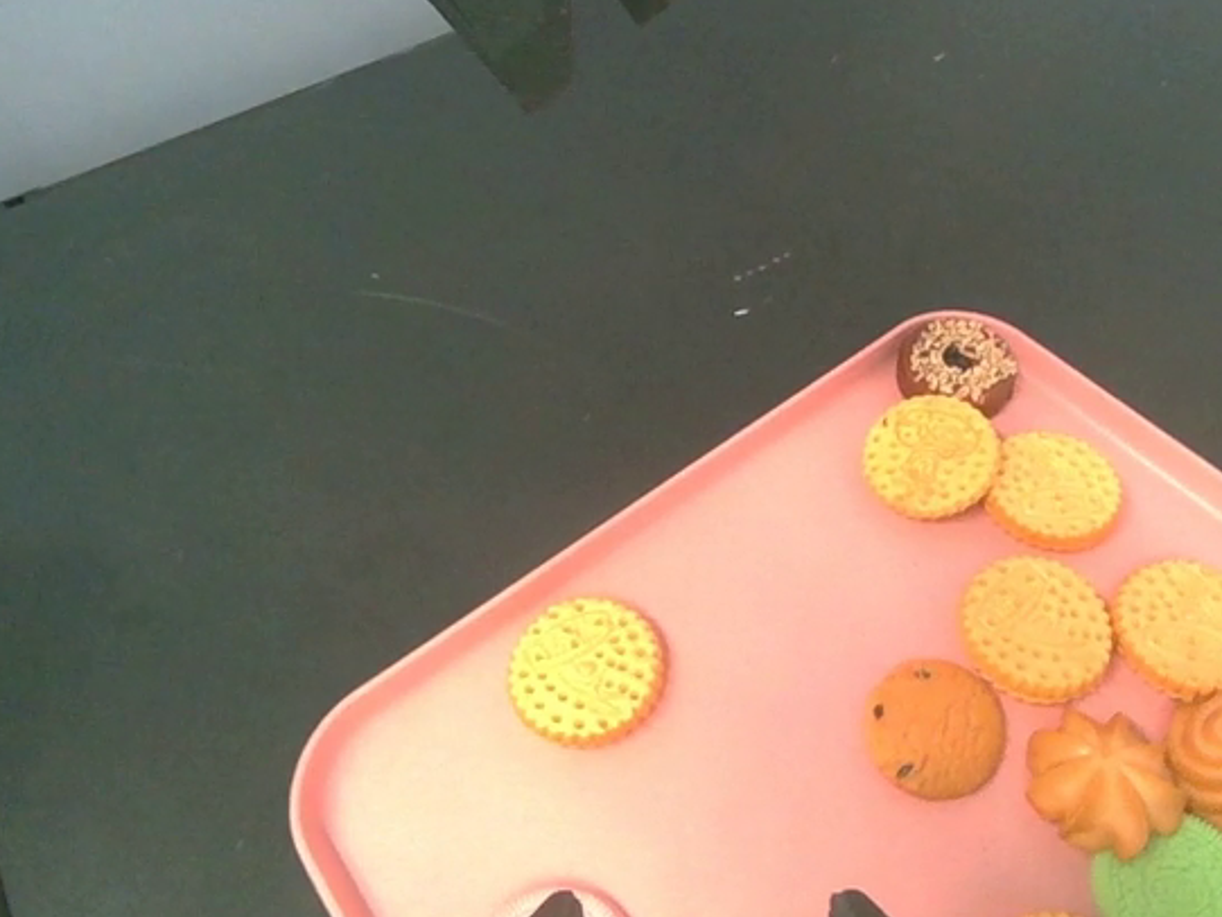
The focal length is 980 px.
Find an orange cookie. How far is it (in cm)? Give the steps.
Position in the image: (1191, 626)
Edges: (1181, 561), (1203, 697)
Apparent size = √((1203 - 1181)² + (697 - 561)²) = 138 px
Actual size ≈ 4.5 cm
Distance = focal length · actual size / apparent size = 980 · 4.5 / 138 = 32.0 cm
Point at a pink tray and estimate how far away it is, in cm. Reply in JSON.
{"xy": [726, 818], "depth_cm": 28.1}
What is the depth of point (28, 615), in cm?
32.9
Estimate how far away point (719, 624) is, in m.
0.320
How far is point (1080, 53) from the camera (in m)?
0.544
